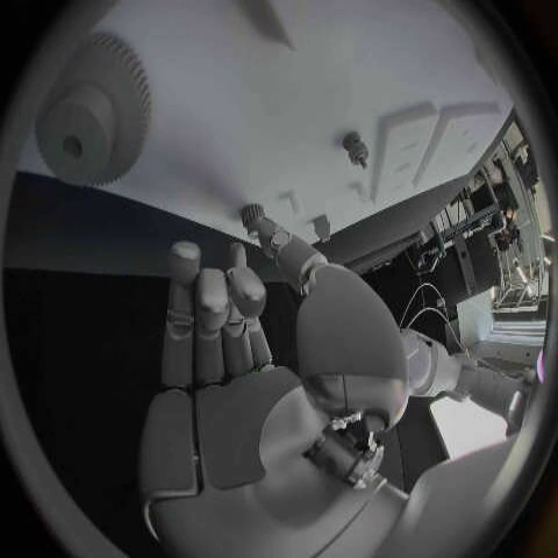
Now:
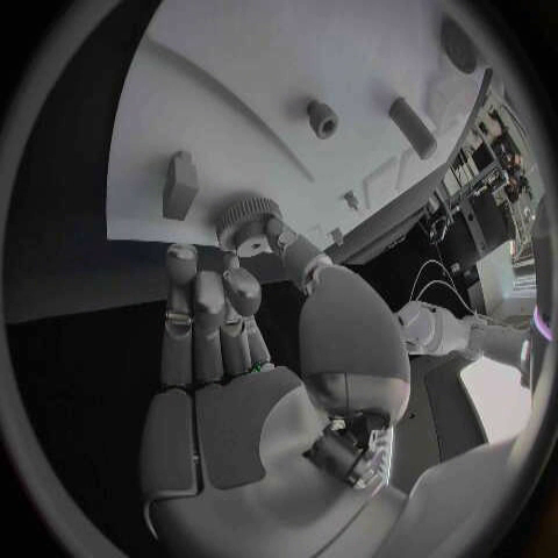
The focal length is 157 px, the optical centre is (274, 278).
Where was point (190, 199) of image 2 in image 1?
moved
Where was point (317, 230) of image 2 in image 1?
[291, 207]
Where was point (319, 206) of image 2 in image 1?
[292, 143]
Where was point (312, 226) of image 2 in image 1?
[280, 192]
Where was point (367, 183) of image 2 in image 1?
[387, 131]
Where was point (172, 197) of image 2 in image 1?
moved
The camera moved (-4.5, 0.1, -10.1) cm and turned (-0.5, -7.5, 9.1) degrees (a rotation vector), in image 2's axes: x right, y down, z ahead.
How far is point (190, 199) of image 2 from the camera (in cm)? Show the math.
In image 1: it moved, so can't triangulate
Depth by eye ≈ 6.8 cm
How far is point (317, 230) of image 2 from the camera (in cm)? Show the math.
In image 1: (291, 207)
Lens distortion: too large to triangulate
Depth by eye ≈ 25.2 cm
